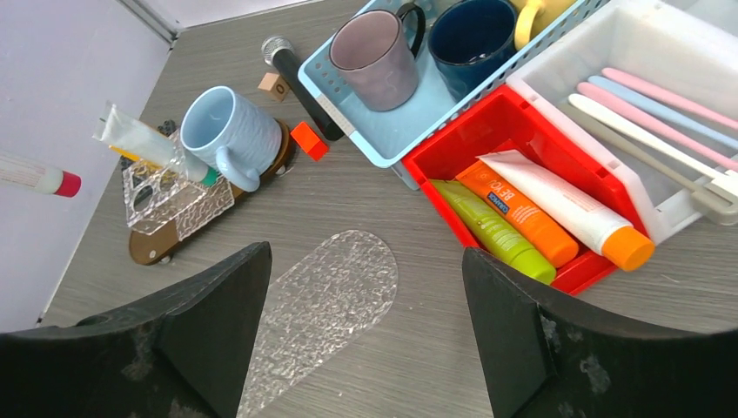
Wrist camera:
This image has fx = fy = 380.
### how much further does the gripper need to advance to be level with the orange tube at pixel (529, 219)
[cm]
11.4 cm

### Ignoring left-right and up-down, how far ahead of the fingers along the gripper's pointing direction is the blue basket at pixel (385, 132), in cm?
29.6 cm

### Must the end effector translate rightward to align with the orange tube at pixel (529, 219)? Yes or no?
yes

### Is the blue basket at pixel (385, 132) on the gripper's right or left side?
right

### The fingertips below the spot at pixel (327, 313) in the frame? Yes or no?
no

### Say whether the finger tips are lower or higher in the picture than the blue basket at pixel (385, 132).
lower

